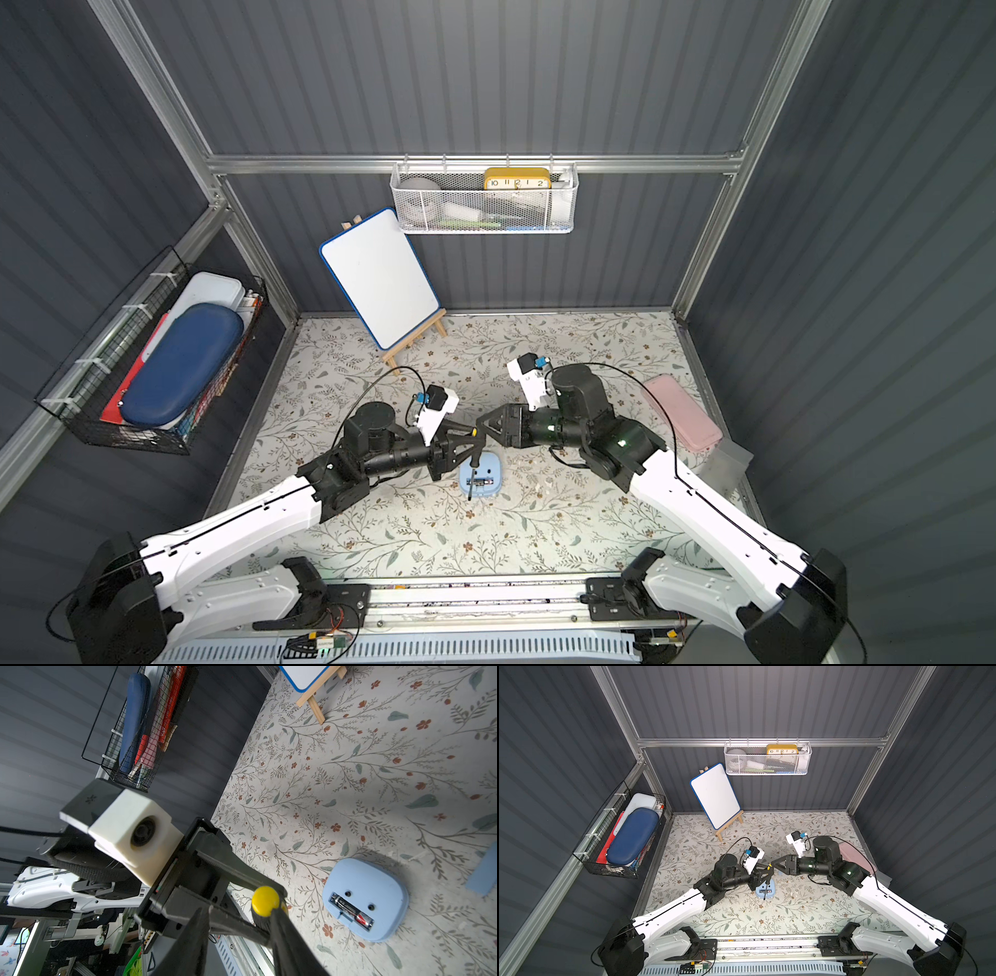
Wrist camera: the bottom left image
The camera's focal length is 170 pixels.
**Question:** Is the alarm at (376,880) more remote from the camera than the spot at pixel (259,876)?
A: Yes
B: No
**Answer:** A: Yes

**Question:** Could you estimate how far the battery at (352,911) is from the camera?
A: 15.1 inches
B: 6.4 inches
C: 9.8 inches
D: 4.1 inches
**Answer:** C: 9.8 inches

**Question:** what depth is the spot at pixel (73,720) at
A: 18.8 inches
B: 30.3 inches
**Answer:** A: 18.8 inches

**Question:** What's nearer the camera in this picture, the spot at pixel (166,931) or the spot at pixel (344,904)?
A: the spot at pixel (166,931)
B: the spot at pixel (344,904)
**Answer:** A: the spot at pixel (166,931)

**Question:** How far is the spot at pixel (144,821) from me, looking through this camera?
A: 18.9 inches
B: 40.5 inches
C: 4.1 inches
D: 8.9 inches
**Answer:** C: 4.1 inches

